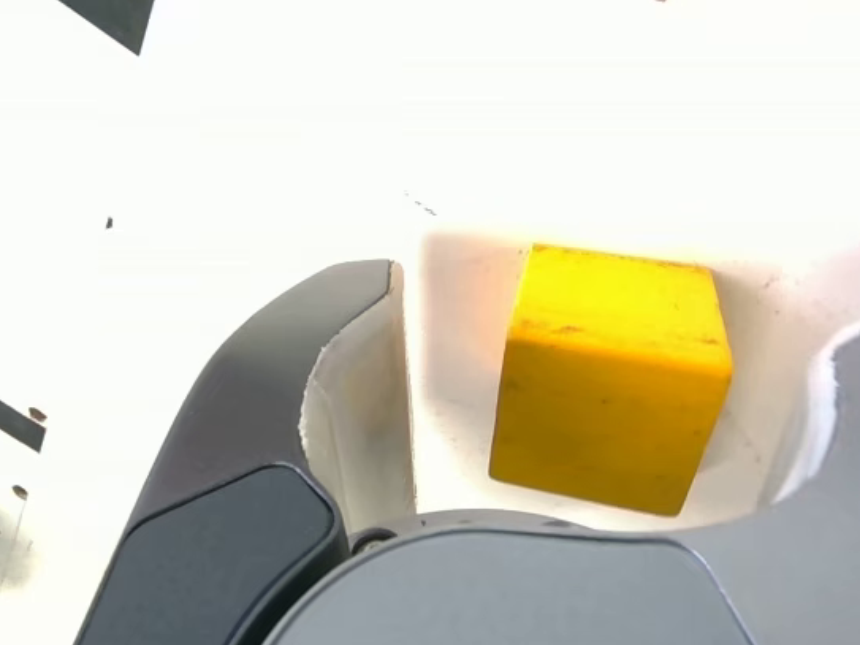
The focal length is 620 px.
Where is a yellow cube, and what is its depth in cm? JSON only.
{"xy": [618, 363], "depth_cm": 11.6}
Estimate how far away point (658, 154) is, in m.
0.131
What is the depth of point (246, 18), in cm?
14.1
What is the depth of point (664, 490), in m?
0.128
